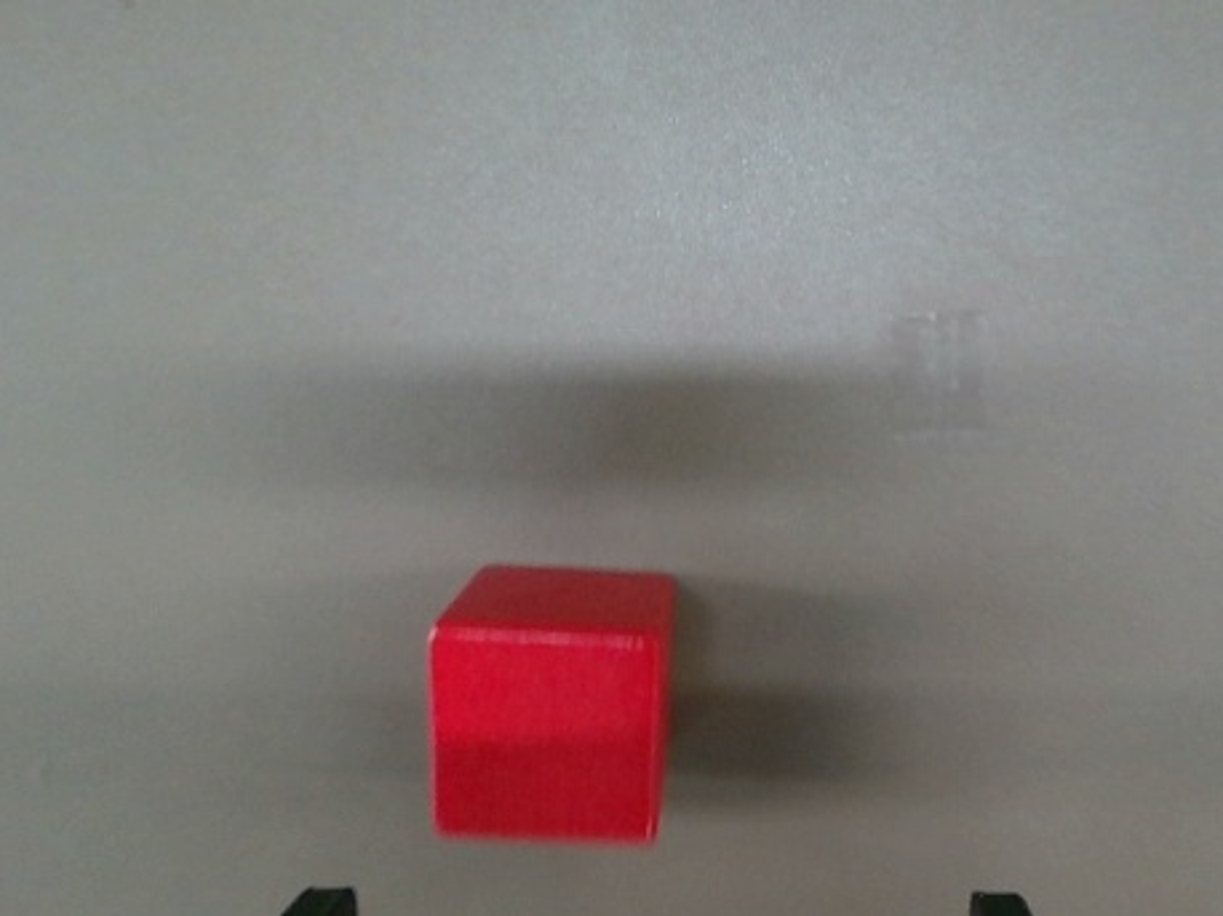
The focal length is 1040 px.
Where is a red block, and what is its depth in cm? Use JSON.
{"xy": [548, 658], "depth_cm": 21.8}
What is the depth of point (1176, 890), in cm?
28.6
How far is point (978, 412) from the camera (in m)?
0.256
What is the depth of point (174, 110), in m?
0.236
